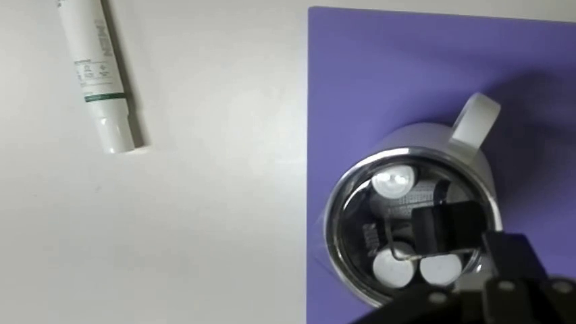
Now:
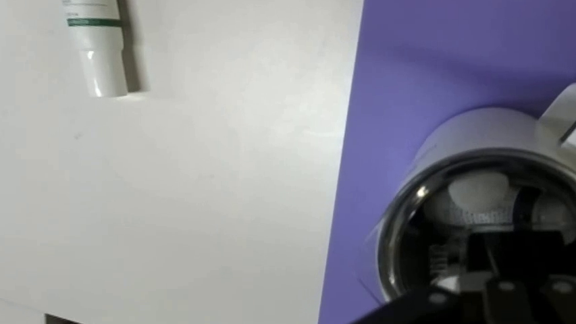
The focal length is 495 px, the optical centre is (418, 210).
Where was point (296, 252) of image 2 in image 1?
[281, 261]
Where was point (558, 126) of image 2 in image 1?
[456, 129]
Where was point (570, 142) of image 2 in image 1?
[454, 137]
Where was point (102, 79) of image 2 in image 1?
[114, 139]
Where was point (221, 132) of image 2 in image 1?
[210, 170]
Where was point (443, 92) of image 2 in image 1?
[379, 116]
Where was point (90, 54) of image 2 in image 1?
[103, 121]
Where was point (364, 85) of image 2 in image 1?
[317, 118]
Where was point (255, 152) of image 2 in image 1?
[239, 183]
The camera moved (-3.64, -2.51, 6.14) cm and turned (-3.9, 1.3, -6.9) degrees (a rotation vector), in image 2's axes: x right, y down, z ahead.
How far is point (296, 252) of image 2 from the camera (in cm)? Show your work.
In image 1: (281, 261)
Lens distortion: small
Without the rotation = (281, 261) rotated by (3.9, -1.3, 6.9) degrees = (266, 210)
Shift in y = 210 − 252 = -42 px
Pixels from centre = 210 − 210 = 0 px
Depth = (focal length × move down − pixels from centre × move ahead) / shift = (495 × (-2.51) − 0 × 6.14) / (-42) = (-1242.45 − 0) / (-42) = -1242.45 / (-42) = 29.6 cm
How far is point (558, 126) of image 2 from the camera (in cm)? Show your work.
In image 1: (456, 129)
Lens distortion: small
Without the rotation = (456, 129) rotated by (3.9, -1.3, 6.9) degrees = (457, 99)
Shift in x = 457 − 558 = -101 px
Pixels from centre = 457 − 418 = 39 px
Depth = (focal length × move right − pixels from centre × move ahead) / shift = (495 × (-3.64) − 39 × 6.14) / (-101) = (-1801.8 − 239.46) / (-101) = -2041.26 / (-101) = 20.2 cm
